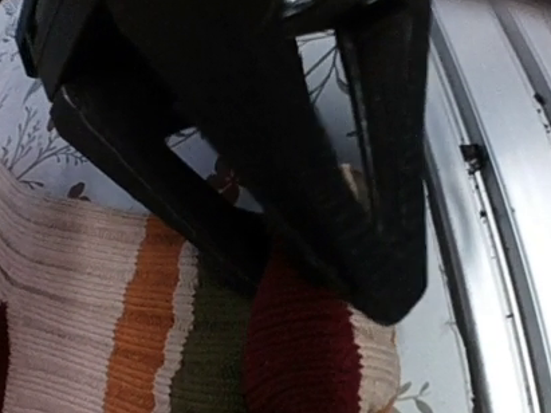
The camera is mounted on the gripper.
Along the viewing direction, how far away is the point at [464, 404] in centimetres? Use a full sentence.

Relative to the camera, the point at [464, 404] sits at a depth of 9.8cm.

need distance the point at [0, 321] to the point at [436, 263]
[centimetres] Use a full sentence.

The point at [0, 321] and the point at [436, 263] sit about 13.9cm from each other.

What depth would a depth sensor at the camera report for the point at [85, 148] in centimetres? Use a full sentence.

In this image, the depth of the point at [85, 148] is roughly 10.0cm.

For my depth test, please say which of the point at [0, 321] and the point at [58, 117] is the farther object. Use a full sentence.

Out of the point at [0, 321] and the point at [58, 117], the one further from the camera is the point at [0, 321].

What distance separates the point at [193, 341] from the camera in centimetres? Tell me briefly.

The camera is separated from the point at [193, 341] by 11.4cm.

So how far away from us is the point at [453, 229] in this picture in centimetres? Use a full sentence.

Relative to the camera, the point at [453, 229] sits at a depth of 11.8cm.

